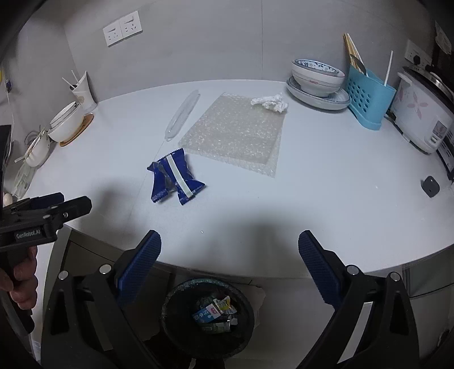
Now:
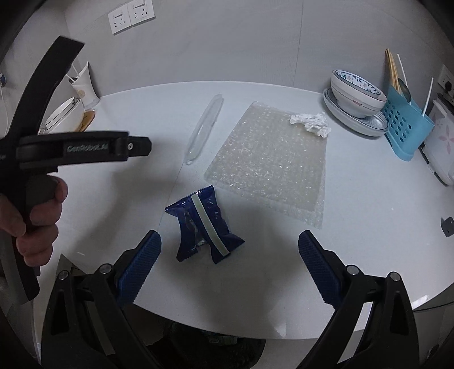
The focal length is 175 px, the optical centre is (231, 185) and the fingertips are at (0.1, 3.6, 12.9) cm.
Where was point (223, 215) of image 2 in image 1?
[190, 168]
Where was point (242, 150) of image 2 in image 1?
[210, 126]
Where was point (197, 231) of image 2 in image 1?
[170, 181]
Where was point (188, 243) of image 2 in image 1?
[160, 187]
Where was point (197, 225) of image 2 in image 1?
[170, 176]
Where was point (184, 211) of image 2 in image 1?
[160, 167]
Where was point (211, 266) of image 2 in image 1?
[180, 207]
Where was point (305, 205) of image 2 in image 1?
[260, 160]
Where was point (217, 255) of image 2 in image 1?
[183, 196]
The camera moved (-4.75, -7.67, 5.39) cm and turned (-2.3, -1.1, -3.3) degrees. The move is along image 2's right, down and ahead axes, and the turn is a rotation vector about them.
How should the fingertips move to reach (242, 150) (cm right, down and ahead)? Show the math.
Match in image 1: (210, 126)
Lens distortion: small
Corrected for the turn = (210, 126) rotated by (2.3, 1.1, 3.3) degrees = (217, 117)
Shift in y = 117 − 150 = -33 px
Pixels from centre = 117 − 185 = -68 px
Depth = (focal length × move down − pixels from centre × move ahead) / shift = (175 × (-7.67) − (-68) × 5.39) / (-33) = (-1342.25 − (-366.52)) / (-33) = -975.73 / (-33) = 29.6 cm
Right of the camera = (x − centre x) × depth / focal length = (242 − 231) × 29.6 / 175 = 1.9 cm
Down from the camera = (y − centre y) × depth / focal length = (150 − 185) × 29.6 / 175 = -5.9 cm
Offset = (right, down, depth) − fingertips = (1.9, -5.9, 29.6) − (0.1, 3.6, 12.9) = (1.8, -9.5, 16.7) cm
Between the fingers? no
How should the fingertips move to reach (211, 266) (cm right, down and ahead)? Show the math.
Match in image 1: (180, 207)
Lens distortion: too large to triangulate
Depth ≈ 19.0 cm
Right of the camera ≈ -2.3 cm
Down from the camera ≈ 9.6 cm
Offset = (right, down, depth) − fingertips = (-2.3, 9.6, 19.0) − (0.1, 3.6, 12.9) = (-2.4, 6.0, 6.1) cm
Between the fingers? no
